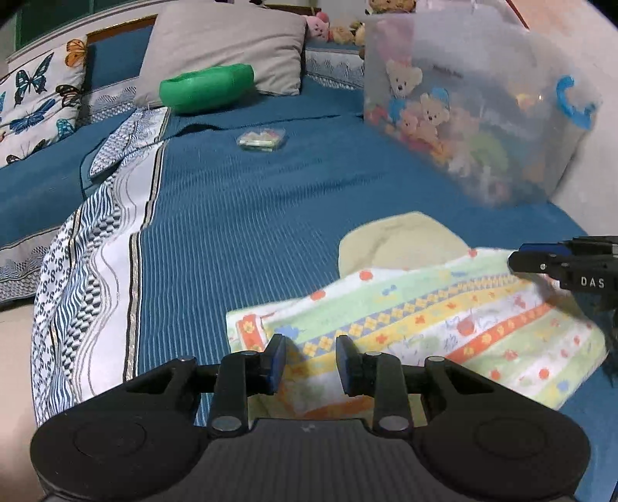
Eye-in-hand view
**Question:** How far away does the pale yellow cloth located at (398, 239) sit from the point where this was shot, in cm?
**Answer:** I'd estimate 25.0 centimetres.

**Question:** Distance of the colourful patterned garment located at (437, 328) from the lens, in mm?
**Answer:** It's roughly 170 millimetres from the lens.

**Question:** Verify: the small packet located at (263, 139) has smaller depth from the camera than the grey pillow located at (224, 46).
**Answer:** Yes

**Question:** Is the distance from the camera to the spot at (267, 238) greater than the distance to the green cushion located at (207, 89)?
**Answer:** No

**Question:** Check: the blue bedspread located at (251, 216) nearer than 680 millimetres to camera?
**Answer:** Yes

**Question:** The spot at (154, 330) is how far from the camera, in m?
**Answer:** Somewhere near 0.185 metres.

